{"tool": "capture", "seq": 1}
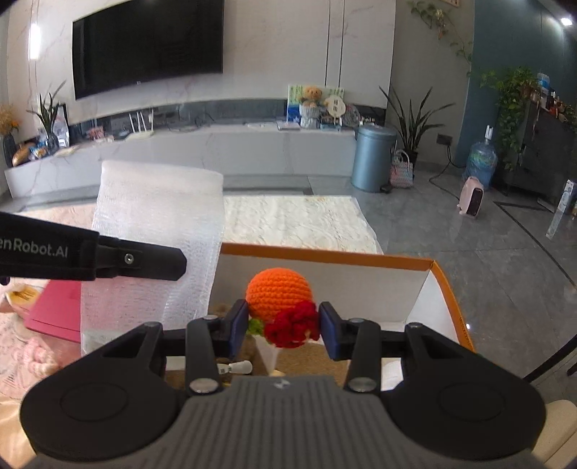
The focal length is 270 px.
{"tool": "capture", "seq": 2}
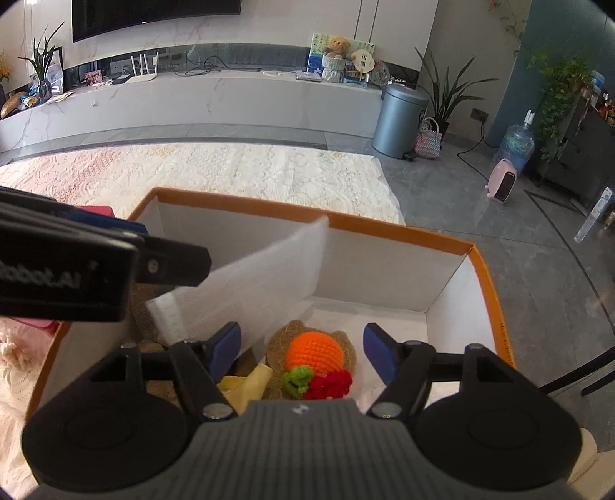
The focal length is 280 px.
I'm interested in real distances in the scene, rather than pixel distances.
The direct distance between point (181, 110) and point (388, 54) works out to 131.5 centimetres.
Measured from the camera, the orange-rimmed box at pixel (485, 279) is 20.1 centimetres away.
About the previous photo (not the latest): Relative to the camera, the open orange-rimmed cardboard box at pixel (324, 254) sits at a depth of 26.9 centimetres.
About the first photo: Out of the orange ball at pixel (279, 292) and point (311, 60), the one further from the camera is point (311, 60).
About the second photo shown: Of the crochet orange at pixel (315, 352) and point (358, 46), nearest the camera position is the crochet orange at pixel (315, 352).
